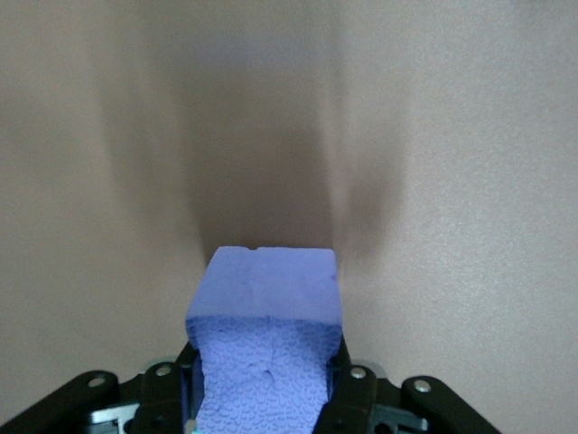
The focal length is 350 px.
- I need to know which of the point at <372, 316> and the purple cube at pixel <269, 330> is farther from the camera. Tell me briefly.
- I think the point at <372, 316>.
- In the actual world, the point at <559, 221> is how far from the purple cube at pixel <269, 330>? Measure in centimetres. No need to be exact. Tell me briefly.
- 13 cm
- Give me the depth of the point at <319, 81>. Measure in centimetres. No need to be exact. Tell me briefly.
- That's 15 cm.
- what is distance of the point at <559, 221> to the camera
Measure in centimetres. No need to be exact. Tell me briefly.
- Roughly 15 cm from the viewpoint.
